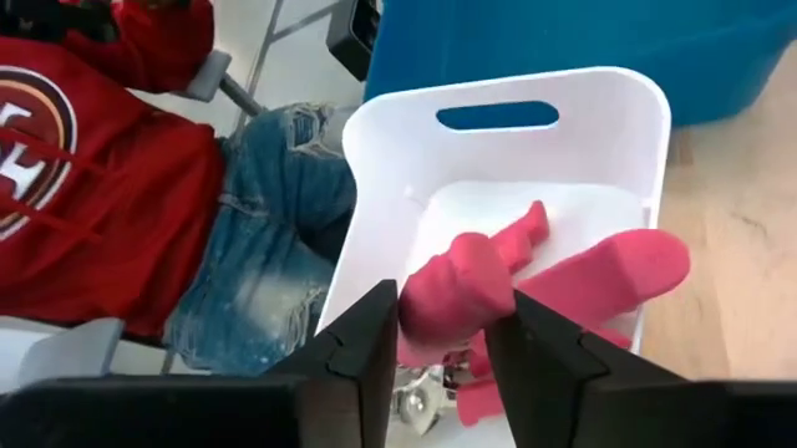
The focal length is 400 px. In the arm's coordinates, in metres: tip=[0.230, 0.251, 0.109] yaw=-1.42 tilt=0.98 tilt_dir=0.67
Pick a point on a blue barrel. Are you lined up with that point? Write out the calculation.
Blue barrel: at (706, 45)
Spot straight below the gripper: (559, 346)
Gap right in the picture ≈ 0.082 m
Gap up in the picture ≈ 0.085 m
Picture right, in the arm's axes = (cos(yaw), sin(yaw)) = (cos(-1.42), sin(-1.42)) = (0.150, -0.989)
Picture up, in the arm's axes = (-sin(yaw), cos(yaw)) = (0.989, 0.150)
Move = gap right × picture right + gap up × picture up = 0.082 × (0.150, -0.989) + 0.085 × (0.989, 0.150) = (0.096, -0.068) m
Goal = tip + move = (0.230, 0.251) + (0.096, -0.068) = (0.326, 0.183) m
Length of the move = √(0.096² + (-0.068)²) = 0.118 m
Lined up (within 0.02 m)? 0.118 ≥ 0.02, so no
